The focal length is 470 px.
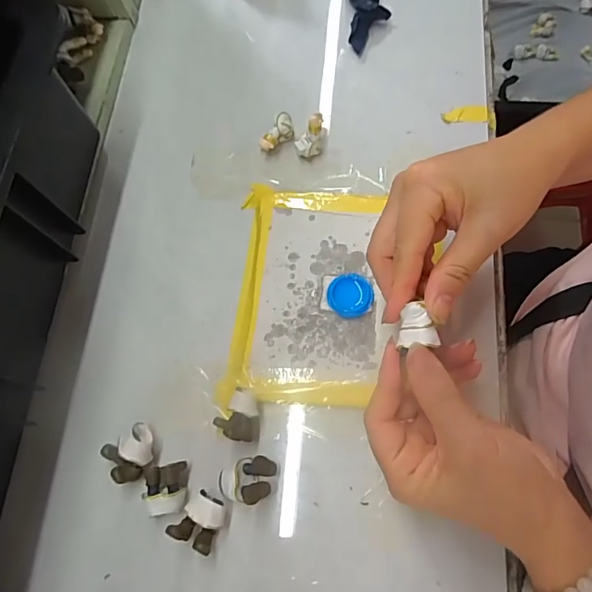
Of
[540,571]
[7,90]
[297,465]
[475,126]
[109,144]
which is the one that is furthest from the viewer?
[109,144]

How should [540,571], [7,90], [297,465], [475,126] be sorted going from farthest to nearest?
[475,126] → [7,90] → [297,465] → [540,571]

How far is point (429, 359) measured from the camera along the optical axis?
0.229m

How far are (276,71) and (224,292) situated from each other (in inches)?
7.61

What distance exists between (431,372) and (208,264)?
0.570 ft

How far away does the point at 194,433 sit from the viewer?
29.8 cm

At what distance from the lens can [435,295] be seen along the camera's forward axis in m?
0.235

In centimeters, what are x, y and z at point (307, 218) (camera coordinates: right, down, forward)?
(0.9, -5.4, 33.6)

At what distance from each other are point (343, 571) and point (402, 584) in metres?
0.032

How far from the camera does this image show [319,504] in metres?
0.273

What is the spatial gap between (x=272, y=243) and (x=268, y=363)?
3.31 inches

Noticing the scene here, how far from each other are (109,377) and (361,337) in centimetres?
16.3

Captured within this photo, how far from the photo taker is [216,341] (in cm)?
31.2

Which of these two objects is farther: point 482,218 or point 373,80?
point 373,80

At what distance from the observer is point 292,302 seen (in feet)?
1.035

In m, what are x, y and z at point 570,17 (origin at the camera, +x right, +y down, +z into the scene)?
(0.414, -0.421, 0.673)

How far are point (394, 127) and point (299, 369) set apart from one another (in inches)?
7.83

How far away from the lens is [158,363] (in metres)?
0.314

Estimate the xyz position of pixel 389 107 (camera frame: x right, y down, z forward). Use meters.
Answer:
(0.074, -0.148, 0.365)

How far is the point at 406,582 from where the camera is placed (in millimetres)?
250

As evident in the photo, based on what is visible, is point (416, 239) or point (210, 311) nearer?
point (416, 239)

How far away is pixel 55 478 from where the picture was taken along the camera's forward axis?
304mm

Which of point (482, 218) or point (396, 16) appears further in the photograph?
point (396, 16)
